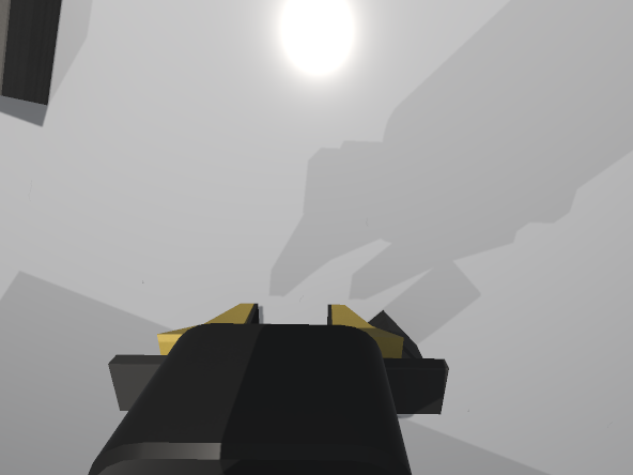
Question: From fingertips to the block at pixel (20, 47), what's the distance?
Answer: 0.153 m.

Question: can u tell if the surface at (220, 180) is left or right of gripper
Answer: Left.

Question: Is the pointing axis of your fingers within 0.05 m of the surface at (72, 338)?
Answer: No.

Question: how much to nudge the hand left or right for the surface at (64, 71)
Answer: 0.098 m to the left.

